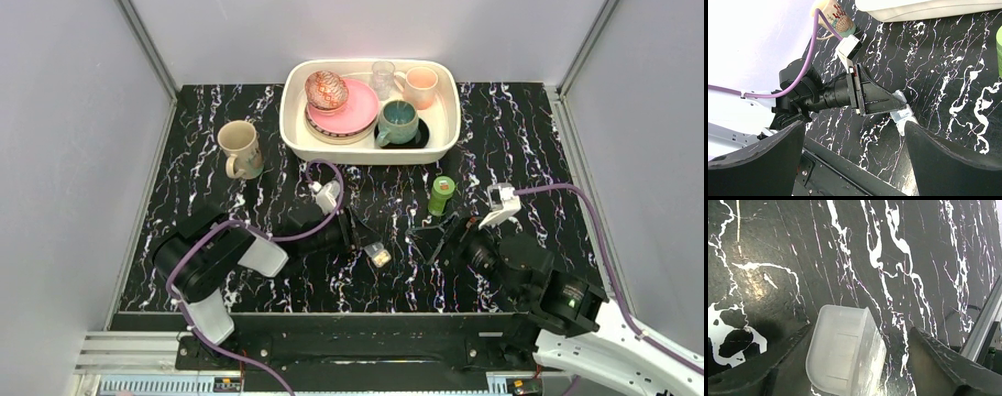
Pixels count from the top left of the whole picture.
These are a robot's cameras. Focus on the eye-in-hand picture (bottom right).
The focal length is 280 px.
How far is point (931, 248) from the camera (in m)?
0.31
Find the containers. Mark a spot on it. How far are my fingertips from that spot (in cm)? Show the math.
Where the fingertips would meet: pixel (862, 333), depth ≈ 14.9 cm
Containers: pixel (843, 355), depth ≈ 13.4 cm
Ahead = object depth - fingertip depth = 13.4 - 14.9 = -1.5 cm
Right of the fingertips ≈ -0.9 cm
Down from the fingertips ≈ 0.9 cm
Total distance = √(ahead² + right² + down²) = √((-1.5)² + (-0.9)² + 0.9²) = 2.0 cm
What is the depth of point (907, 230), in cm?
26.5
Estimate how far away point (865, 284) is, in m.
0.21
